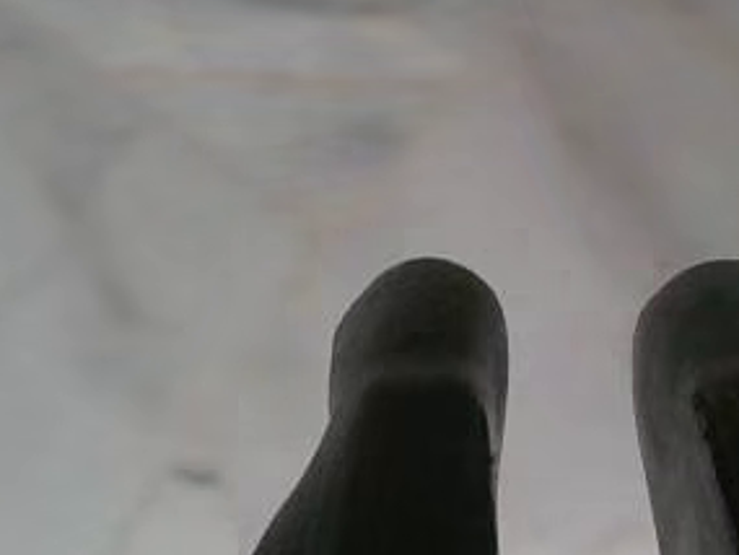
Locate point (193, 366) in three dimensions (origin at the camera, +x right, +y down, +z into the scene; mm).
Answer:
(-103, 53, 649)

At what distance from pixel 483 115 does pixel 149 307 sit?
23.2 centimetres

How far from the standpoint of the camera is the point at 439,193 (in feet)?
1.974

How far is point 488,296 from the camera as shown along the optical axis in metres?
0.100

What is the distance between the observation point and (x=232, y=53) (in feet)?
2.084

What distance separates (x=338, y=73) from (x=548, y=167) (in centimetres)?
13.3

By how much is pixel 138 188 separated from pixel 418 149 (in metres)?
0.175

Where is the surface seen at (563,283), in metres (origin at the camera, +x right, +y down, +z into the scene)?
(0.109, 0.004, 0.585)

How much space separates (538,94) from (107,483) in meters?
0.350

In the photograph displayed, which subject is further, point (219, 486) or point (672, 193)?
point (219, 486)

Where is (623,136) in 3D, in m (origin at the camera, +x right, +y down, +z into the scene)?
(0.140, -0.078, 0.573)

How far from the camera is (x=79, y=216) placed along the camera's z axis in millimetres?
672

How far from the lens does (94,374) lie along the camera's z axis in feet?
2.197

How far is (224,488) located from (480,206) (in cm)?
22.8

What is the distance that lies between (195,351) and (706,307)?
578 millimetres

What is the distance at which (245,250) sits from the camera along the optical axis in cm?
63.6

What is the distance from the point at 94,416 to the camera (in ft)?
2.200

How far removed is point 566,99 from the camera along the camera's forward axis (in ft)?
1.904

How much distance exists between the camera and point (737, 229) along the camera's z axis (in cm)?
55.8
